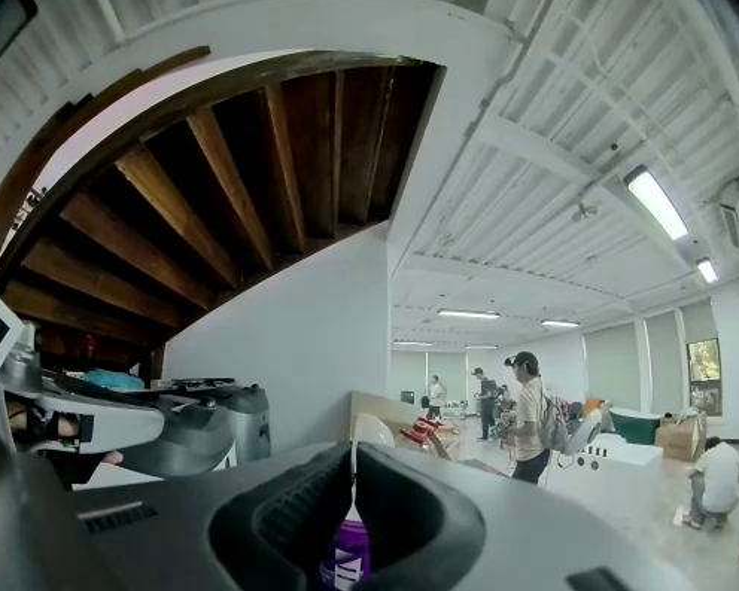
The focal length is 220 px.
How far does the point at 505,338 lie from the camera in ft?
16.785

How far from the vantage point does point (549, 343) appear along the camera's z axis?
474.6 cm

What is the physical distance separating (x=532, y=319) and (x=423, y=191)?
171.44 inches

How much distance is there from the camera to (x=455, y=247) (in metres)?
2.461

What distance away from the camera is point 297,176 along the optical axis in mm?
1176

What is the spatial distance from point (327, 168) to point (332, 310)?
3.094 ft

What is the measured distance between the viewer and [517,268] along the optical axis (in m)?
2.748

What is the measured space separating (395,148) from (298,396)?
1.757 m

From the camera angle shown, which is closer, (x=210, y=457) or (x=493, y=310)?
(x=210, y=457)

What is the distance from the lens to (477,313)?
368.2cm

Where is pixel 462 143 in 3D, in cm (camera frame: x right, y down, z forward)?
(49.6, -82.8, 109.2)

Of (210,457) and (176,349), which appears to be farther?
(176,349)

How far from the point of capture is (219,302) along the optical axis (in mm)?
1447

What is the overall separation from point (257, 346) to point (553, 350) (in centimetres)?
621.8

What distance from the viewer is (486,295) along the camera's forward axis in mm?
3602

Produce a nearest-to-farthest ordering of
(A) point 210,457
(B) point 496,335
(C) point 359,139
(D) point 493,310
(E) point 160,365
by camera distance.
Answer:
1. (A) point 210,457
2. (C) point 359,139
3. (E) point 160,365
4. (D) point 493,310
5. (B) point 496,335

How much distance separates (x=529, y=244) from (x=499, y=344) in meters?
3.515

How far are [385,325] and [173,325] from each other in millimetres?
1581

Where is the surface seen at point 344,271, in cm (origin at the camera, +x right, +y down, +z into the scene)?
(-19.2, -18.9, 177.4)

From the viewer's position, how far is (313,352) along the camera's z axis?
152.8 centimetres

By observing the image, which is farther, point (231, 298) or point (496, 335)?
point (496, 335)

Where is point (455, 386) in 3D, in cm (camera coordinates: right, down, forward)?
(196.5, 199.9, 463.9)

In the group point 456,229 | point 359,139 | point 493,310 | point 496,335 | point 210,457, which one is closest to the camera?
point 210,457
